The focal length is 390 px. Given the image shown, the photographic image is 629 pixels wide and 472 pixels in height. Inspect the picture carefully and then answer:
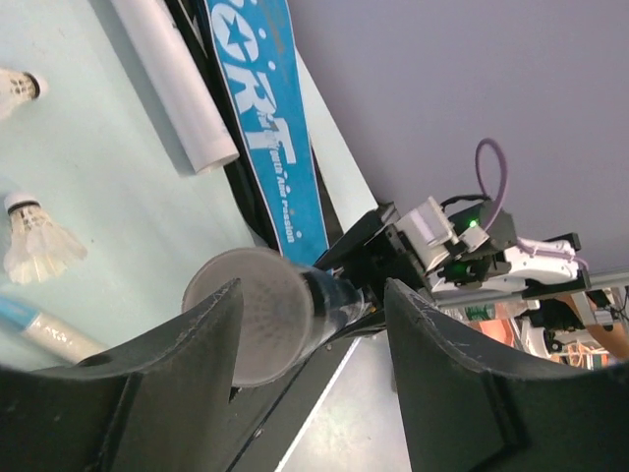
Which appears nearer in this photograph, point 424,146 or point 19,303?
point 19,303

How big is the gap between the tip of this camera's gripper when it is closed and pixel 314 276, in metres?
0.074

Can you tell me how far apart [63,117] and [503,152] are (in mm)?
759

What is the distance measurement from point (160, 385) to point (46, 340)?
36.0 cm

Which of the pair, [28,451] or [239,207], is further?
[239,207]

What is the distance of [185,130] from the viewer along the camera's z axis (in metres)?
0.506

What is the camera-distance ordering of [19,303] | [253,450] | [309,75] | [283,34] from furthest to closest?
[309,75] → [283,34] → [253,450] → [19,303]

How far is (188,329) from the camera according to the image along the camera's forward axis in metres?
0.094

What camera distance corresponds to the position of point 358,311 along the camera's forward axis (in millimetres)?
416

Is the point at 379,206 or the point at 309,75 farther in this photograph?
the point at 379,206

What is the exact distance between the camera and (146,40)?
0.486m

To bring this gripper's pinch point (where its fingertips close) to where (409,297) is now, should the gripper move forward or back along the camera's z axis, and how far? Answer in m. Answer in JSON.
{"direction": "back", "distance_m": 0.030}

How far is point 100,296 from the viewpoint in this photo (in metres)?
0.412

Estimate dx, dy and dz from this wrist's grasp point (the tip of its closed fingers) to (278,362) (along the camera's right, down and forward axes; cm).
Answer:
(-1.6, 4.0, 2.9)

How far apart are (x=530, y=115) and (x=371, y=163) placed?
0.350m

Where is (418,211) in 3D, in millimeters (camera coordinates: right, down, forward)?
(93, -25, 357)

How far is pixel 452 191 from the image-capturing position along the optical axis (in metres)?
0.881

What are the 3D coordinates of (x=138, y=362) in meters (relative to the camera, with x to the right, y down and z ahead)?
(-0.033, 0.023, 0.070)

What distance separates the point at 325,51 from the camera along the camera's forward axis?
859 millimetres

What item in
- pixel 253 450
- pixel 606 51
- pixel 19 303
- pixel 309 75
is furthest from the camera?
pixel 309 75

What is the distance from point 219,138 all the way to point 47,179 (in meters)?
0.204

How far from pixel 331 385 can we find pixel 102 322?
38.3cm

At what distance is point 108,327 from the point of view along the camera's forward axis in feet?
1.346

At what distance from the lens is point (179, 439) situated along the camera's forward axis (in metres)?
0.084

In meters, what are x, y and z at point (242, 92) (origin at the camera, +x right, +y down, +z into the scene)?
(-0.123, -0.236, 0.620)

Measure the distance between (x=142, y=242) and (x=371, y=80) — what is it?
614 mm

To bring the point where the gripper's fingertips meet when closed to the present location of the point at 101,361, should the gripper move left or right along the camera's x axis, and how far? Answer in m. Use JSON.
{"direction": "left", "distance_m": 0.039}
